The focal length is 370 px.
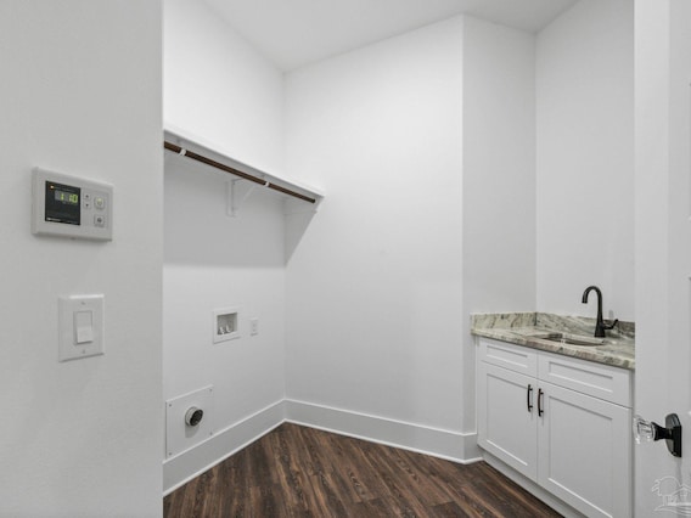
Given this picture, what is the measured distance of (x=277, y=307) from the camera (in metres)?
2.93

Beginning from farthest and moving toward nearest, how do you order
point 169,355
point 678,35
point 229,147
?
point 229,147, point 169,355, point 678,35

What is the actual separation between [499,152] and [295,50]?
66.1 inches

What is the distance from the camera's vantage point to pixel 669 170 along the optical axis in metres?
0.76

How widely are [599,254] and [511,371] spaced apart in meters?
0.92

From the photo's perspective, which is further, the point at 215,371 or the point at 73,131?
the point at 215,371

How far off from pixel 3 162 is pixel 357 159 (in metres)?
2.32

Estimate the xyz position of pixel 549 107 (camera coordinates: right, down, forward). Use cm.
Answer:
(140, -105, 260)

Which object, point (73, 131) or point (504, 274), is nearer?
point (73, 131)

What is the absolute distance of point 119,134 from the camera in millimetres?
803

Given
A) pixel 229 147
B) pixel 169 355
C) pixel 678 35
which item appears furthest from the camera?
pixel 229 147

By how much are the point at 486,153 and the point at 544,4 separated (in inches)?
38.6

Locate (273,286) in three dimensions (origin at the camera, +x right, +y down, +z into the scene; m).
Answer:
(-0.57, 0.21, 2.87)

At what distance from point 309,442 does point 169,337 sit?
126 cm

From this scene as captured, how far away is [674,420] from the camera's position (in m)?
0.73

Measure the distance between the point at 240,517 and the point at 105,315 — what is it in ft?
4.93

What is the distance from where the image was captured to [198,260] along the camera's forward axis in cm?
219

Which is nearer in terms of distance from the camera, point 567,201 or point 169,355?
point 169,355

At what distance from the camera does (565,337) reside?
2.31m

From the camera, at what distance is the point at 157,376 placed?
0.88m

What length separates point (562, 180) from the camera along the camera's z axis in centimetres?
251

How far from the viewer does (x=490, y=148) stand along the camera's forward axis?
2.51 metres

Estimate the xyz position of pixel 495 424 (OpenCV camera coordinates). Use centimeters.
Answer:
(89, 99, 222)
